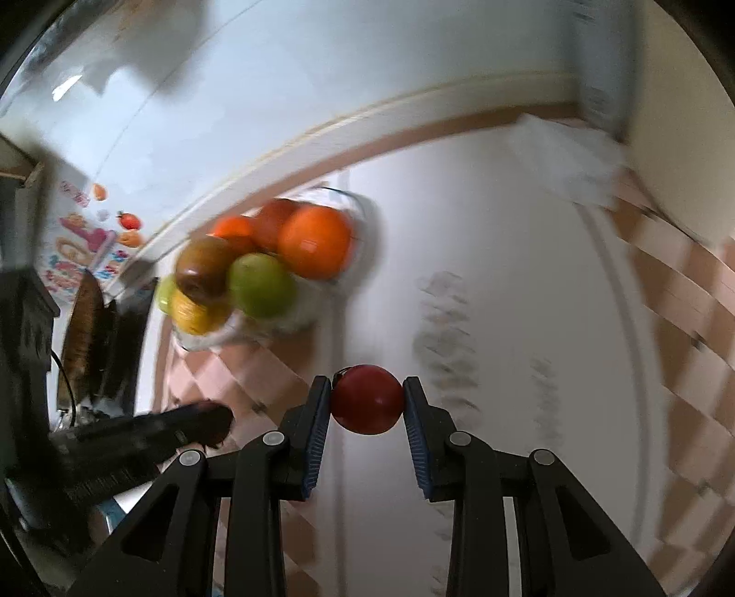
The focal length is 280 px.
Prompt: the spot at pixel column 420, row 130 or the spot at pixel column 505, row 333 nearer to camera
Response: The closer one is the spot at pixel column 505, row 333.

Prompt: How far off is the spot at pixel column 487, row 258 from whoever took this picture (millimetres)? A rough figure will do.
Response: Maybe 199 mm.

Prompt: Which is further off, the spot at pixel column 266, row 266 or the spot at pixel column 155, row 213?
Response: That would be the spot at pixel column 155, row 213.

